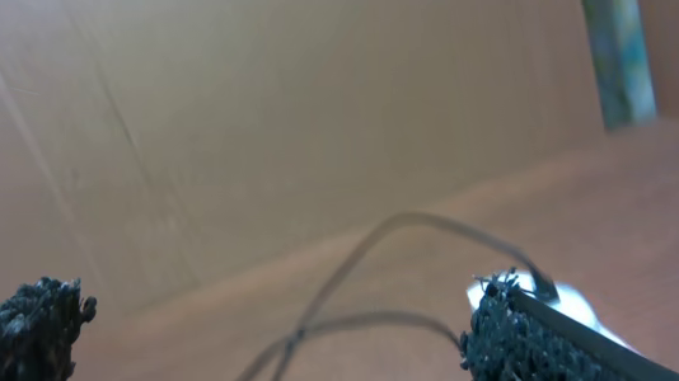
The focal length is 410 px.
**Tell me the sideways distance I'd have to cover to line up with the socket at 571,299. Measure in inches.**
right 7.9

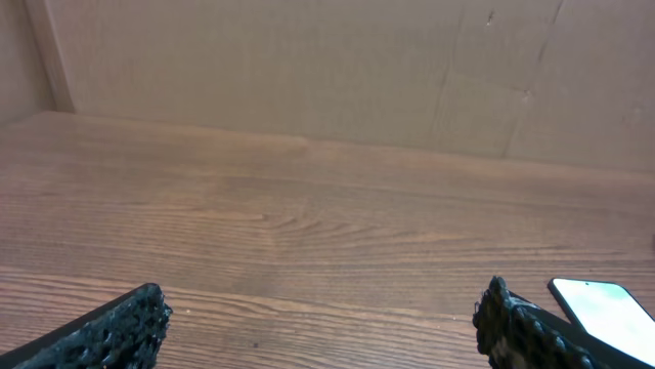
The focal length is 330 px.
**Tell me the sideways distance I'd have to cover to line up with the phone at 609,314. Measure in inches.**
right 10.3

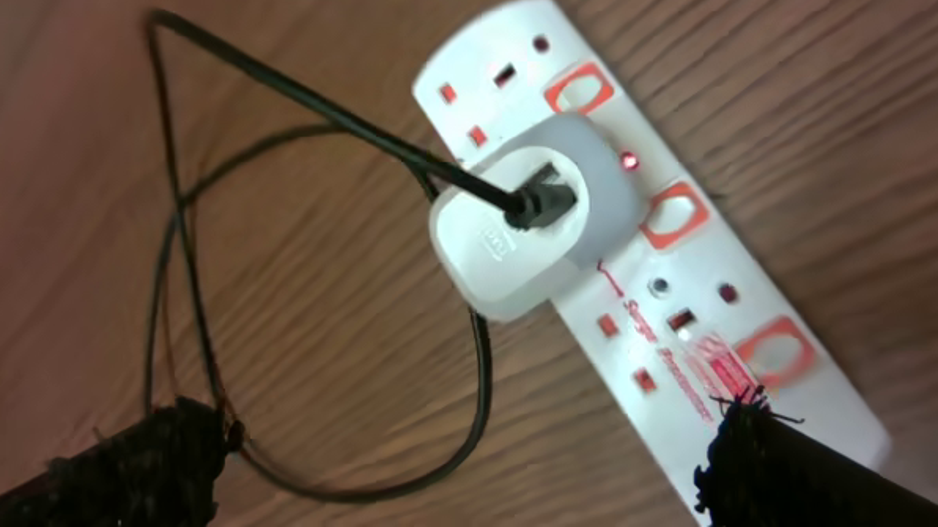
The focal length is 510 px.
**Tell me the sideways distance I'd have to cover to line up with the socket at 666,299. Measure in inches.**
right 2.6

